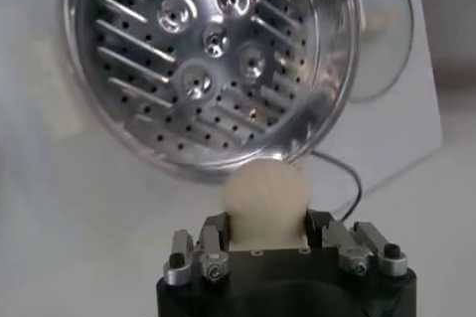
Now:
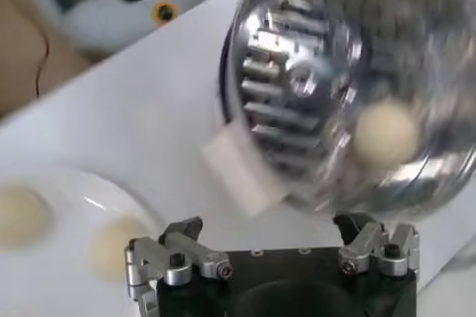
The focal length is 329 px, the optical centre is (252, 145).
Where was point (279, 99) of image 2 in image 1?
[140, 27]
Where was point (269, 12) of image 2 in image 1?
out of view
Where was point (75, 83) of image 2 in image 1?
out of view
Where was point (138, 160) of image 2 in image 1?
out of view
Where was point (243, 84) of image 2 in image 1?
out of view
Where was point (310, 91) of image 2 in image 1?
[179, 29]
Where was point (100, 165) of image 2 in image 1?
out of view
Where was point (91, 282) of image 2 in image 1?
out of view
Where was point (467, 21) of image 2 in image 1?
[345, 9]
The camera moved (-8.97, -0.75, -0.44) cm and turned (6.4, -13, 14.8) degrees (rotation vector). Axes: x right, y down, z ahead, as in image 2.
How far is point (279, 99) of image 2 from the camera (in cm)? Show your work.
Same point in image 1: (140, 27)
Lens distortion: small
Without the rotation = (140, 27) rotated by (-6.4, 13, -14.8) degrees = (200, 92)
Parallax in x = 200 - 279 = -79 px
Pixels from centre = 200 - 252 = -52 px
Depth = (focal length · move right - pixels from centre · move ahead) / parallax = (329 · (-8.97) - (-52) · (-0.44)) / (-79) = (-2951.13 - 22.88) / (-79) = -2974.01 / (-79) = 37.6 cm
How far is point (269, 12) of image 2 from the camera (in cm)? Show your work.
Same point in image 1: out of view, so can't triangulate
Estimated depth ≈ 37.2 cm
